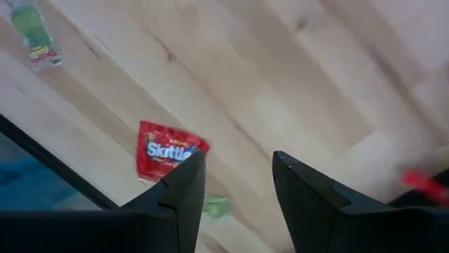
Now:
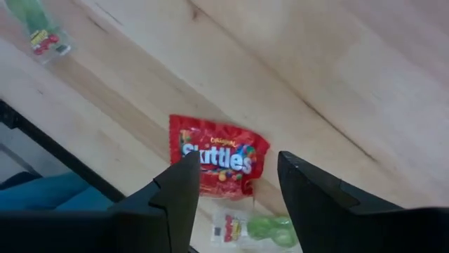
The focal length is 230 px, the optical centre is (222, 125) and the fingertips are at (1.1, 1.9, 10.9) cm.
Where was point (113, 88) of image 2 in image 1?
[96, 96]
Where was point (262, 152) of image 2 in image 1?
[204, 151]
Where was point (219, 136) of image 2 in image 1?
[177, 139]
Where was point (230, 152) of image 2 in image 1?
[183, 150]
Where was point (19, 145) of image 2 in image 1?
out of view
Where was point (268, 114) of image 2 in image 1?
[210, 126]
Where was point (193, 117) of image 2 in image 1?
[158, 124]
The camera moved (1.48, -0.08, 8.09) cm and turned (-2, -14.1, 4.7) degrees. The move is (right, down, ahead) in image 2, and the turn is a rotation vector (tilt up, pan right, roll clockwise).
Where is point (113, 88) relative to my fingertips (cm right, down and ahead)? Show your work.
Same point in image 1: (96, 96)
Lens distortion: small
With the camera's turn undone = (96, 96) rotated by (2, 14.1, -4.7) degrees = (160, 98)
Disparity in x = 160 - 113 = 47 px
Pixels from centre = 160 - 222 = -62 px
Depth = (focal length * move right - pixels from centre * move ahead) / disparity = (230 * 1.48 - (-62) * 8.09) / 47 = (340.4 - (-501.58)) / 47 = 841.98 / 47 = 17.9 cm
Right of the camera = (x - centre x) * depth / focal length = (113 - 222) * 17.9 / 230 = -8.5 cm
Down from the camera = (y - centre y) * depth / focal length = (88 - 125) * 17.9 / 230 = -2.9 cm
From the fingertips = (right, down, depth) - fingertips = (-8.5, -2.9, 17.9) - (1.1, 1.9, 10.9) = (-9.6, -4.8, 7.0) cm
Between the fingers? no
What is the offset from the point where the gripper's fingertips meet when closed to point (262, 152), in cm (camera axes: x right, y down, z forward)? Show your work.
Same point in image 1: (204, 151)
Lens distortion: small
With the camera's turn undone = (204, 151) rotated by (2, 14.1, -4.7) degrees = (263, 142)
Disparity in y = 142 - 152 = -10 px
Pixels from centre = 142 - 125 = 17 px
Depth = (focal length * move down - pixels from centre * move ahead) / disparity = (230 * (-0.08) - 17 * 8.09) / (-10) = (-18.4 - 137.53) / (-10) = -155.93 / (-10) = 15.6 cm
Right of the camera = (x - centre x) * depth / focal length = (262 - 222) * 15.6 / 230 = 2.7 cm
Down from the camera = (y - centre y) * depth / focal length = (152 - 125) * 15.6 / 230 = 1.8 cm
From the fingertips = (right, down, depth) - fingertips = (2.7, 1.8, 15.6) - (1.1, 1.9, 10.9) = (1.6, -0.1, 4.7) cm
Between the fingers? no
